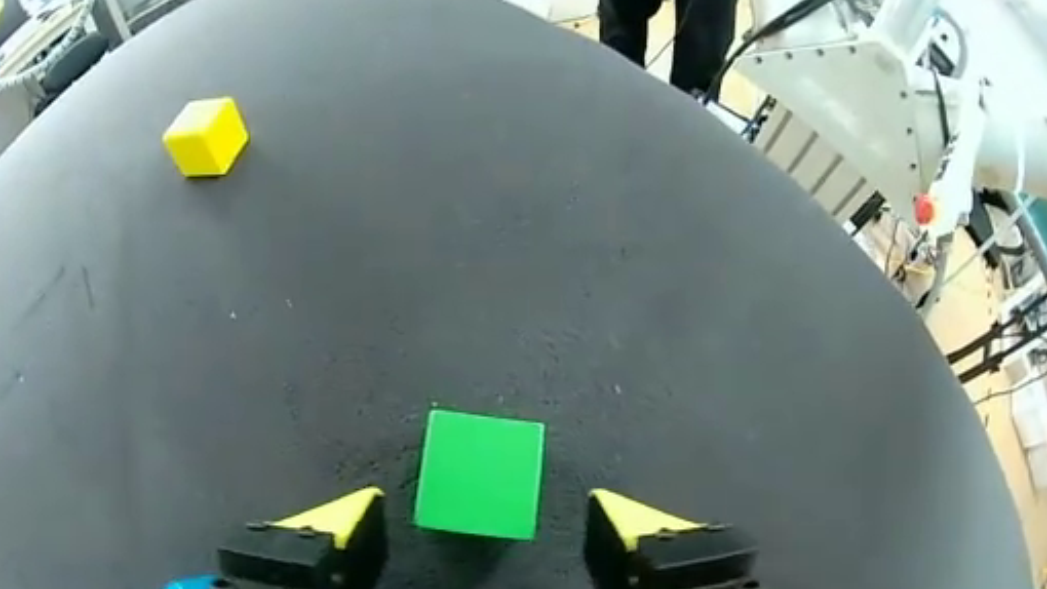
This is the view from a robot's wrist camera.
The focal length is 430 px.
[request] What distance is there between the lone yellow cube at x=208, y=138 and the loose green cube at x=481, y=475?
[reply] about 19.2 cm
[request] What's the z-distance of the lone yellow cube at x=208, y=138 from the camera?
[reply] about 16.0 cm
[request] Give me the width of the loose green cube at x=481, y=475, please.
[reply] about 3.1 cm
